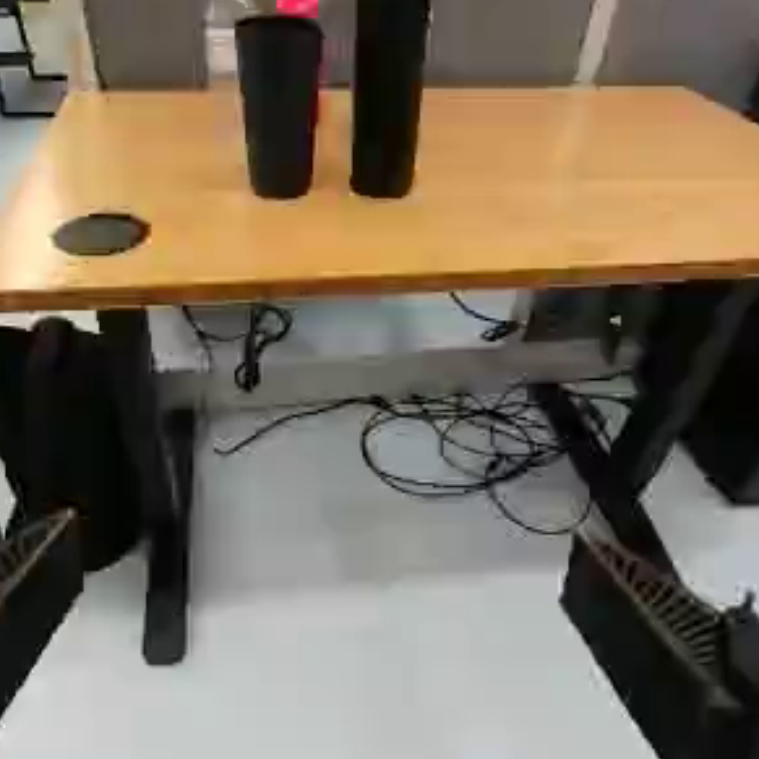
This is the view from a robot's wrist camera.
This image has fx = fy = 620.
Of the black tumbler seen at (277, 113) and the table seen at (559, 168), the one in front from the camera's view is the black tumbler.
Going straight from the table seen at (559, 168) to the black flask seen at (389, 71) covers twenty-nine centimetres.
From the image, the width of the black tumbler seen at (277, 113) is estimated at seven centimetres.
